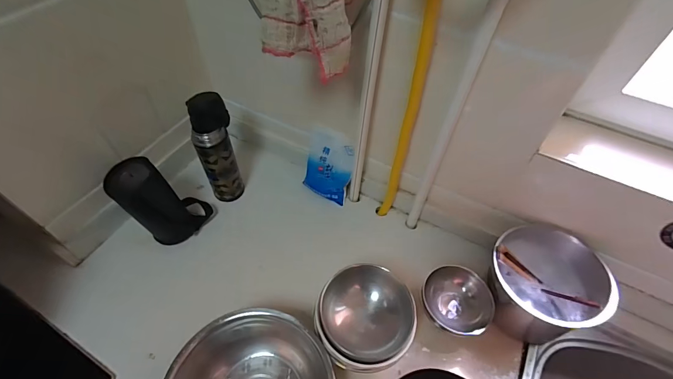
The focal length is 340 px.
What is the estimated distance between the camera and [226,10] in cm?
76.0

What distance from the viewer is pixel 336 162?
0.723m

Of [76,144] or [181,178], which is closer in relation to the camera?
[76,144]

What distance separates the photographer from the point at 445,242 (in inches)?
28.16

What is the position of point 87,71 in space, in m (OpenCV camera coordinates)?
(-0.457, -0.216, 0.625)

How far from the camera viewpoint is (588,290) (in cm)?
57.4

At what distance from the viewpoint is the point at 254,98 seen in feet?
2.888

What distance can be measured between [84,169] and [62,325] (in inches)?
10.67

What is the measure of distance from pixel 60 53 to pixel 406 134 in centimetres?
60.2

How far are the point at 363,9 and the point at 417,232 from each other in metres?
0.450

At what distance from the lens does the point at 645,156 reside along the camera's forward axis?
0.517 m

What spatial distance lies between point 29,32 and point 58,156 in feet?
0.637

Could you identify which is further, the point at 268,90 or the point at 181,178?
the point at 268,90

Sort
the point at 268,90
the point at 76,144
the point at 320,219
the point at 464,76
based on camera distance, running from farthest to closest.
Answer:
the point at 268,90, the point at 320,219, the point at 76,144, the point at 464,76

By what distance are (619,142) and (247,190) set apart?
684mm

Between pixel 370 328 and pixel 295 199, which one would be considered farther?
pixel 295 199

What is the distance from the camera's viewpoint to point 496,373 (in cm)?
56.7

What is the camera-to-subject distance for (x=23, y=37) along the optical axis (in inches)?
20.40

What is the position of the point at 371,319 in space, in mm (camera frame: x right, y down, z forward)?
(54, 203, 533)

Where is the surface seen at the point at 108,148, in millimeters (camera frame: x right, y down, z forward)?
(-436, -78, 652)

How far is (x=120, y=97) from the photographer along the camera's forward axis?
0.678 m

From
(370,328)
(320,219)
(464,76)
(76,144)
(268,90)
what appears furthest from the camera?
(268,90)

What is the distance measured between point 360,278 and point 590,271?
38.8 centimetres
